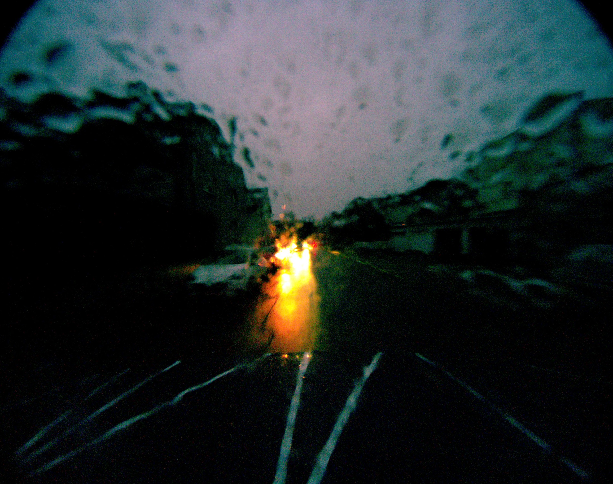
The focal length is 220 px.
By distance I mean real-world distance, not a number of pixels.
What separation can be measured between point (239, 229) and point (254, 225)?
7001 millimetres

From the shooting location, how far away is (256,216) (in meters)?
25.7

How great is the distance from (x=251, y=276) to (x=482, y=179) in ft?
85.1

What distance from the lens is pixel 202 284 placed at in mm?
5565

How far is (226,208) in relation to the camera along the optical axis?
1589 centimetres

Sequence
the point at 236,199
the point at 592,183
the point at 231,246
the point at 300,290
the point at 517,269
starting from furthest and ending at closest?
the point at 236,199 > the point at 231,246 > the point at 517,269 > the point at 300,290 > the point at 592,183

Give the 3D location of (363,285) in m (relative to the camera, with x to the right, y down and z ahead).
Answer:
(2.11, 1.56, 8.19)

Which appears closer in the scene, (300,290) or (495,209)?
(300,290)

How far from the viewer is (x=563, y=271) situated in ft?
13.3

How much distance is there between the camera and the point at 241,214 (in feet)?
64.2

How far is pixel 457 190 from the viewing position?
1075 inches

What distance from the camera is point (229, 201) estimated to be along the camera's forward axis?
649 inches

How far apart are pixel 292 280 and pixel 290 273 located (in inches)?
79.5

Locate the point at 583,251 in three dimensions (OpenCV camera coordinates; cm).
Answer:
(548, 14, 428)

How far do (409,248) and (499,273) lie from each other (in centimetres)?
1008

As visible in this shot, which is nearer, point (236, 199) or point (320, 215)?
point (236, 199)

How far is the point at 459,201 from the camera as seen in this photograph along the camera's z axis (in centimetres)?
2617

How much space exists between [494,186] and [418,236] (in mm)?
9605

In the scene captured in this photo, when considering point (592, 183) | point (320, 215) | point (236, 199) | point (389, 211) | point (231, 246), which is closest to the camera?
point (592, 183)

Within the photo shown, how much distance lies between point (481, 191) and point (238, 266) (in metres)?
25.9

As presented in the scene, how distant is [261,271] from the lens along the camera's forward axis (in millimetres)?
7739

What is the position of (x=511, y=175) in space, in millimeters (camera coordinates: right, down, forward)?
(18356, -6252, 19403)

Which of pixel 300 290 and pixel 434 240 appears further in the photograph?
pixel 434 240
